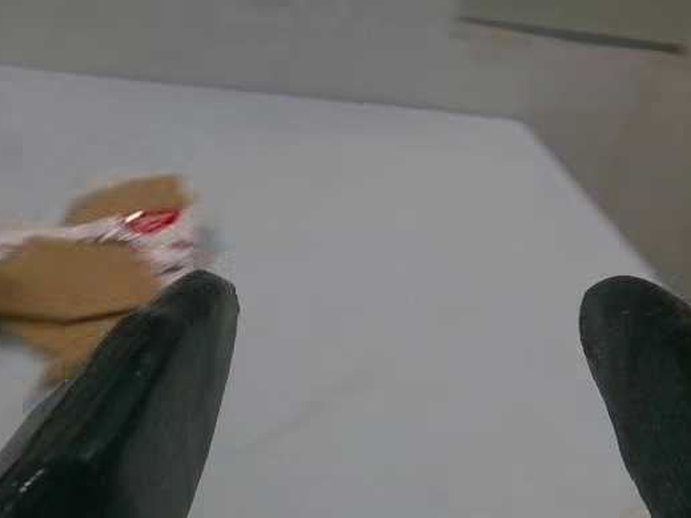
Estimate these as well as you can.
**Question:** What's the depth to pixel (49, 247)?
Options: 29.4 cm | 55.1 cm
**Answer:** 29.4 cm

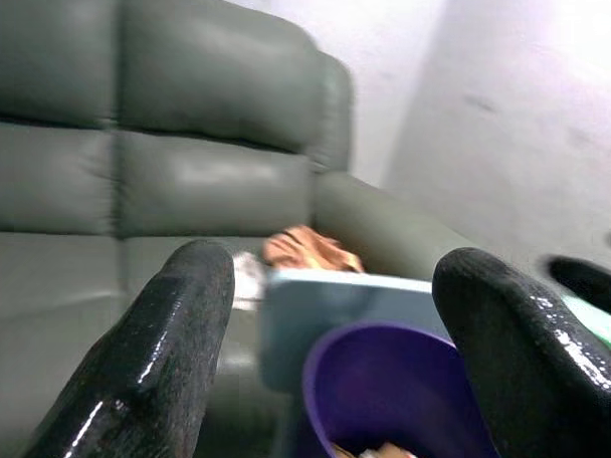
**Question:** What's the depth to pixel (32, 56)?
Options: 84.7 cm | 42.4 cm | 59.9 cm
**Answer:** 84.7 cm

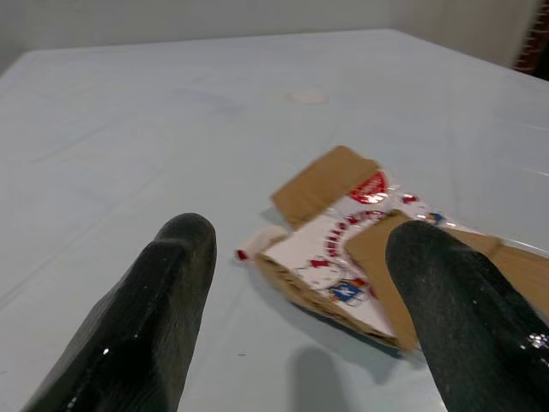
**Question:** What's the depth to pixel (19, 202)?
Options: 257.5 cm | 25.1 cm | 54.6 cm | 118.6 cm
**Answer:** 25.1 cm

